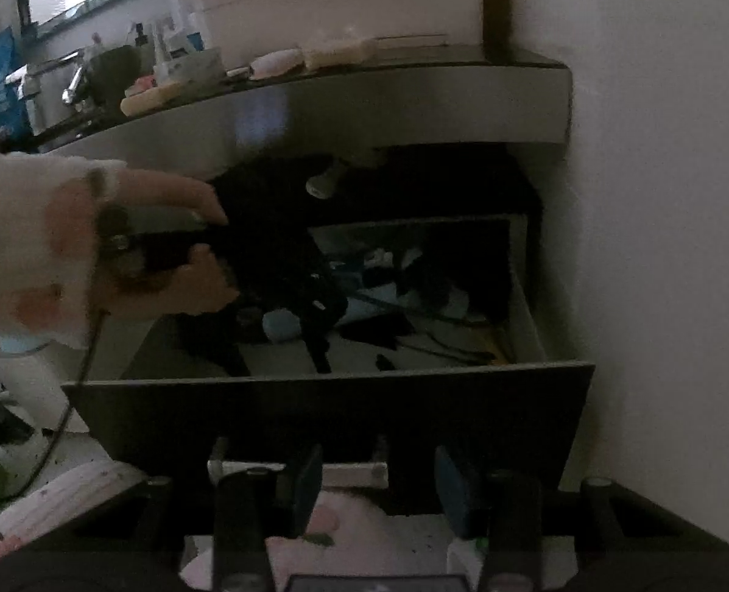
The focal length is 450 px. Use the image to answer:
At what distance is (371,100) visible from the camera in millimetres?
331

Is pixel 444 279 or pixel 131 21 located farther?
pixel 131 21

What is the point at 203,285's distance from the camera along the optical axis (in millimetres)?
261

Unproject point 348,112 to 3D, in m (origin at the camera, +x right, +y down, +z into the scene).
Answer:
(-0.014, -0.145, 0.339)

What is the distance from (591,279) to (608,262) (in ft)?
0.14

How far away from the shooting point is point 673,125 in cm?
17.9

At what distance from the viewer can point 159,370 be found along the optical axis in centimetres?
47.2

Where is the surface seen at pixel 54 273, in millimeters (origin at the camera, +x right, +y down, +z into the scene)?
(-172, -18, 209)

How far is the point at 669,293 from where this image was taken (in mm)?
205

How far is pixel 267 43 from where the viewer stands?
0.50 metres

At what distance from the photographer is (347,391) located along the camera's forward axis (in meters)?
0.30

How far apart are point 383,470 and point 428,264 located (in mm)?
253

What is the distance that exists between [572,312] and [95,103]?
0.94 metres

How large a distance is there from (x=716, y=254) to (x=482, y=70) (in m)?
0.22

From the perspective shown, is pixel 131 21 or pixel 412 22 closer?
pixel 412 22

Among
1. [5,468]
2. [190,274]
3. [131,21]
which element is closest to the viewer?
[190,274]

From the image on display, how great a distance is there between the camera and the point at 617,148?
25.0cm

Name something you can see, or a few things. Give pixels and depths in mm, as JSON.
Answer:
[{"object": "pulled-out drawer", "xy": [333, 410], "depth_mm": 314}, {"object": "pale handle", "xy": [354, 474], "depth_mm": 307}]
